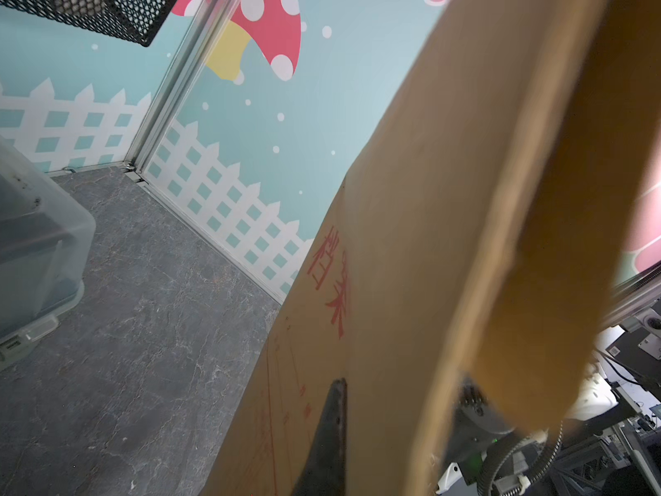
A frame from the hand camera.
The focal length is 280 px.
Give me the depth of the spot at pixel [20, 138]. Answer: Maybe 45.1 centimeters.
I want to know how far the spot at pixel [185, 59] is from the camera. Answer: The camera is 57.0 centimeters from the spot at pixel [185, 59].
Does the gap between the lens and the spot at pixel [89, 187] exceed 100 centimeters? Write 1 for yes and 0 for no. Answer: 0
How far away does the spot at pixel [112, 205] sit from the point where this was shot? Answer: Around 55.3 centimeters.
